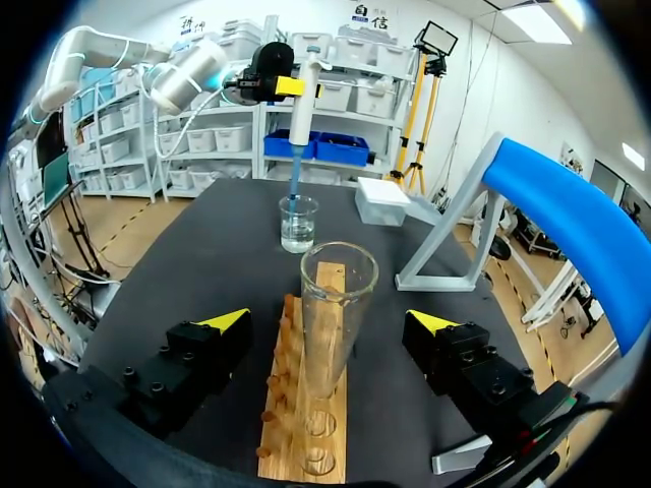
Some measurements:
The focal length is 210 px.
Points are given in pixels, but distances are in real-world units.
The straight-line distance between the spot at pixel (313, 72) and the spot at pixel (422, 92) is 2.17 m.
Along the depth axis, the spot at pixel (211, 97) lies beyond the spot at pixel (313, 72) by 0.08 m.
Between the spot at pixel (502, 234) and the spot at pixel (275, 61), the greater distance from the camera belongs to the spot at pixel (502, 234).
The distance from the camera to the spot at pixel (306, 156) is 1.62 m.
